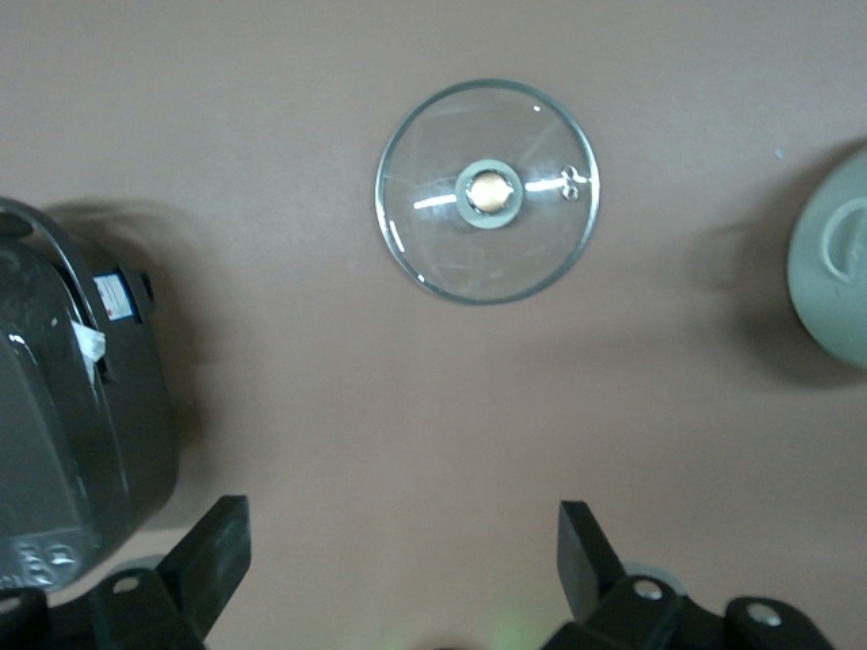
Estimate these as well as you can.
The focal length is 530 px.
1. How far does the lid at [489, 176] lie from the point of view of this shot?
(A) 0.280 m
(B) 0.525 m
(B)
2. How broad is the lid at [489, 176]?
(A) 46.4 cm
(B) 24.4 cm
(B)
